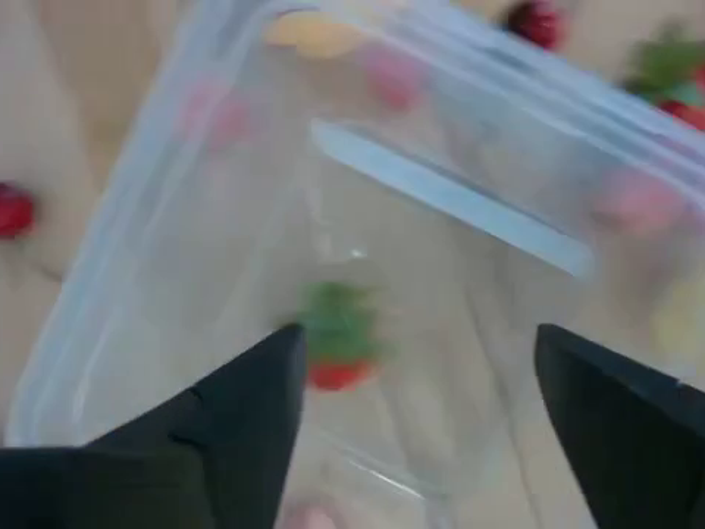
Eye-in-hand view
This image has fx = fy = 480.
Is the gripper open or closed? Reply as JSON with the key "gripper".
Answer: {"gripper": "open"}
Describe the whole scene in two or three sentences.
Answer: A blurry view from above shows a large see-through container on a pale, wood-like surface, with two dark gripper fingers at the bottom of the picture. A light blue-white strip lies across the container area, and a red item with a green leafy top, like a strawberry, is visible between the fingers. More red, pink and yellowish items are scattered around, some seen through the container.
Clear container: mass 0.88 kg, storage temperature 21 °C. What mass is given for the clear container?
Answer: 0.88 kg
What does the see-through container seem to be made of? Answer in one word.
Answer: Plastic
is the point at (178, 102) closer than 0.3 meters to the camera
Answer: yes
